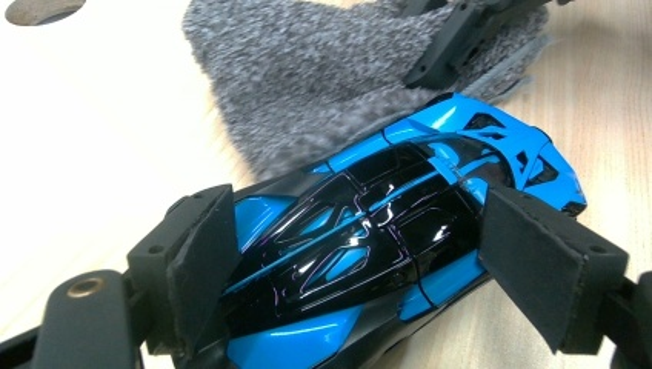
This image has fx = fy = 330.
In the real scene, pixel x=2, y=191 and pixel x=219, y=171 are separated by 0.094 m, point to point.
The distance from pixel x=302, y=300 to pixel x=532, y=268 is 0.056 m.
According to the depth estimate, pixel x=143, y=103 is 0.172 m from the camera.
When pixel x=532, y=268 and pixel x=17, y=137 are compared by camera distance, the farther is pixel x=17, y=137.
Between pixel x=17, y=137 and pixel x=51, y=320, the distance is 0.158 m.
